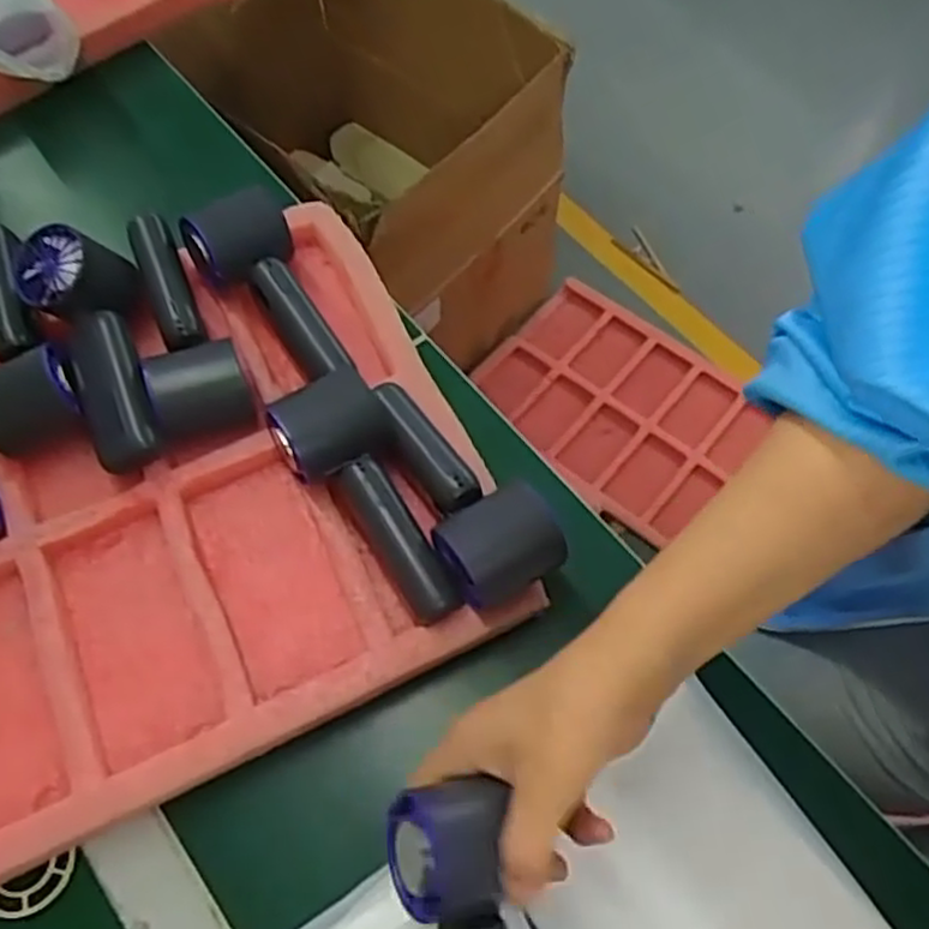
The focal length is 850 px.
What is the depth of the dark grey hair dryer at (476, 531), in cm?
48.0
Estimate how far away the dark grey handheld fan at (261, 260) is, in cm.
54.9
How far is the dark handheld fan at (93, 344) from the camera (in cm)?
52.3
